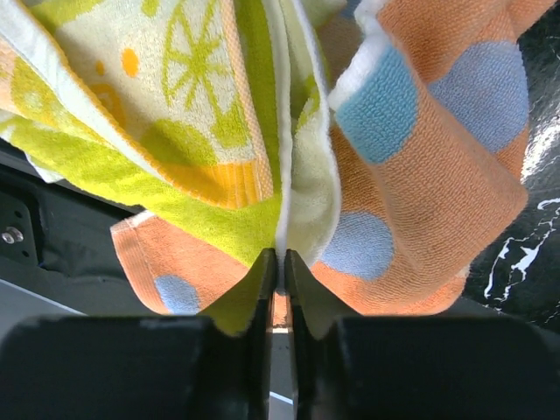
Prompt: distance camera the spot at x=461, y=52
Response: About 4.6 in

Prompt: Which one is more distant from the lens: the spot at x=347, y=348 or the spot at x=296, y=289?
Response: The spot at x=296, y=289

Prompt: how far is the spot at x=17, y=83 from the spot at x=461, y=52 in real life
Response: About 7.8 in

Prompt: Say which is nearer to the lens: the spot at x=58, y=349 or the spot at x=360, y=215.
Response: The spot at x=58, y=349

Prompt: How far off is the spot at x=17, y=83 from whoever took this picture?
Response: About 6.5 in

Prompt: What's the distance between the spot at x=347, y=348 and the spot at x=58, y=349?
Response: About 1.1 in

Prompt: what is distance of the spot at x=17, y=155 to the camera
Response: About 9.4 in

